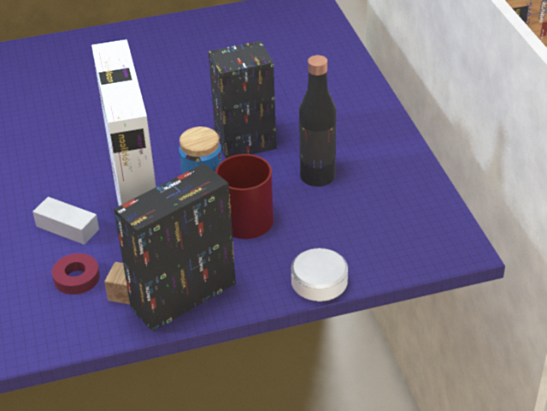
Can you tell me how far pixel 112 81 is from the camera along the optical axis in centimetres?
148.3

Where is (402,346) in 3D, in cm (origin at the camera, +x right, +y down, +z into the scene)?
(32.1, 34.8, 261.6)

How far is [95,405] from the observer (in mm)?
2620

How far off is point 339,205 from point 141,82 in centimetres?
51.3

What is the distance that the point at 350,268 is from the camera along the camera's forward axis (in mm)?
1624

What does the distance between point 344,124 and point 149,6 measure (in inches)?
21.37

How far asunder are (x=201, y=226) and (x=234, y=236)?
0.202m

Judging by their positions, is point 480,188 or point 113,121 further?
point 480,188

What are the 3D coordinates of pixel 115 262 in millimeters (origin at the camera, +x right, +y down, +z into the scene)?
(-237, 85, 1587)

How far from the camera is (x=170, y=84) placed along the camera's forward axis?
6.592ft

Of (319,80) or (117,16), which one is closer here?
(319,80)

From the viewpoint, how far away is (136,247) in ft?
4.714

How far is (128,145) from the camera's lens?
144.6 centimetres

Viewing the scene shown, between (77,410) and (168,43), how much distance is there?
3.293 feet

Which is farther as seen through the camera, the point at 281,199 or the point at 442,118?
the point at 442,118

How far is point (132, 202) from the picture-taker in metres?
1.448

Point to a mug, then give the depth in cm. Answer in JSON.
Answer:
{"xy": [251, 201], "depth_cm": 163.0}

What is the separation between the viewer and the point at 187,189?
4.808ft
